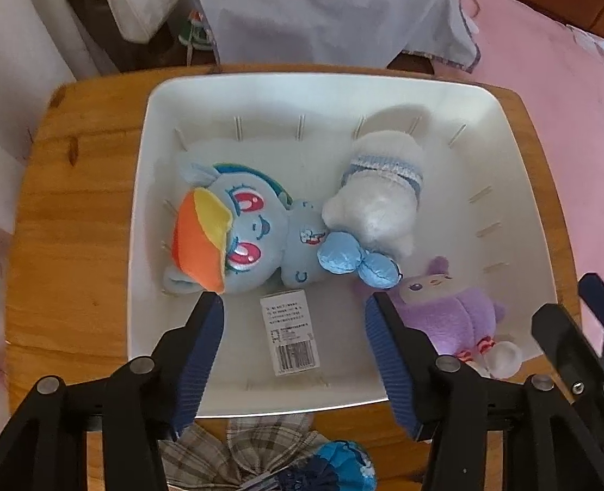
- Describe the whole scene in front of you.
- A white plastic bin sits on a wooden table, holding a blue plush with rainbow-coloured hair, a white plush, a purple plush and a white label with a barcode. The dark jaws of my gripper reach in from the bottom of the view. Around the table there is some grey fabric at the top, a pink surface on the right, and plaid and blue fabric near the bottom.
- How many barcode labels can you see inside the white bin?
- Just one
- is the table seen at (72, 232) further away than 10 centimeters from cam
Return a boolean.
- True
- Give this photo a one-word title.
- Toys
